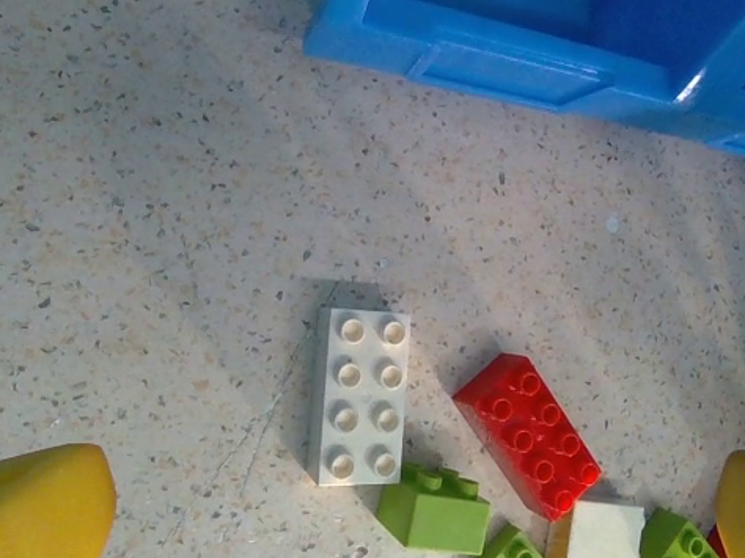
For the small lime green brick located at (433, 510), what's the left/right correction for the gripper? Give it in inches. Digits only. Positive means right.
0.3
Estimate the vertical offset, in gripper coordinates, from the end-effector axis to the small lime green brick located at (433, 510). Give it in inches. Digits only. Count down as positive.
4.2
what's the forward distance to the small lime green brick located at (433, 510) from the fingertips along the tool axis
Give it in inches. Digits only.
3.4
